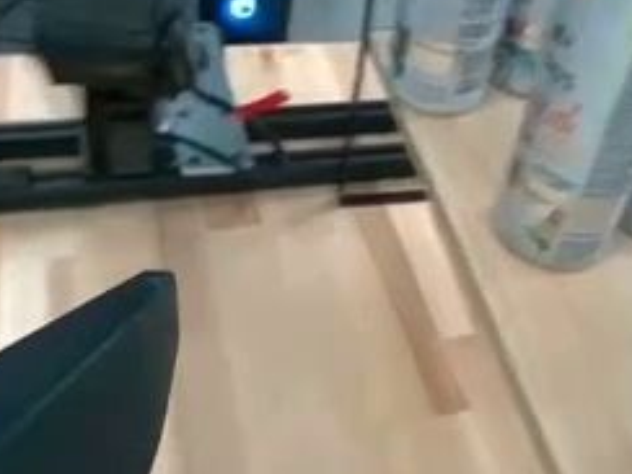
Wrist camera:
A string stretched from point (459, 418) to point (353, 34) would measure 191 cm.
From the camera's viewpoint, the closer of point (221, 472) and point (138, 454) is point (138, 454).
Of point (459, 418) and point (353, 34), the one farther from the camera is point (353, 34).
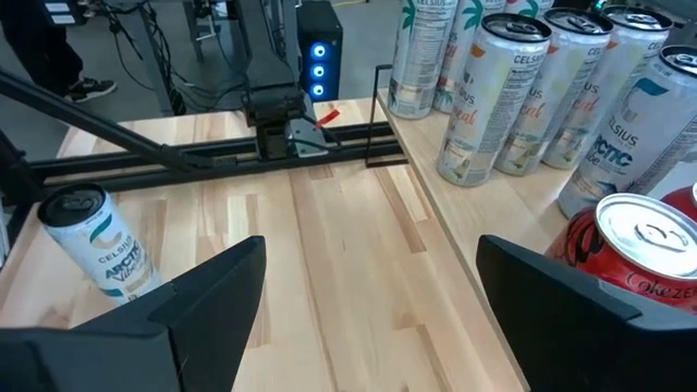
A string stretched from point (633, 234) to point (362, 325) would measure 30 cm.
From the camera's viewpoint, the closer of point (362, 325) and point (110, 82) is point (362, 325).
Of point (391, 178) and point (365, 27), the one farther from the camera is point (365, 27).
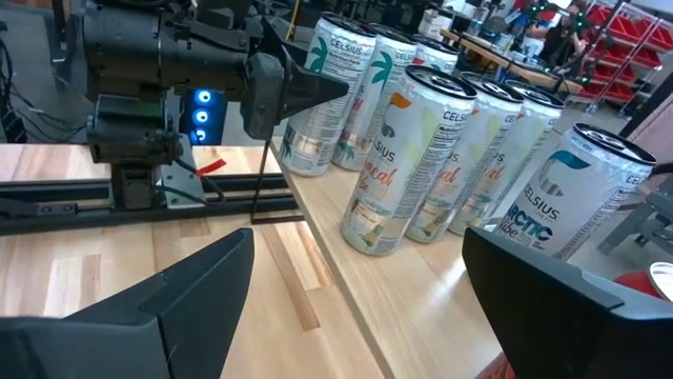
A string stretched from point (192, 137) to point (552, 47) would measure 332 cm.
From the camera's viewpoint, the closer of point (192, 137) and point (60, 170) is point (60, 170).
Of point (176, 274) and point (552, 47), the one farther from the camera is point (552, 47).
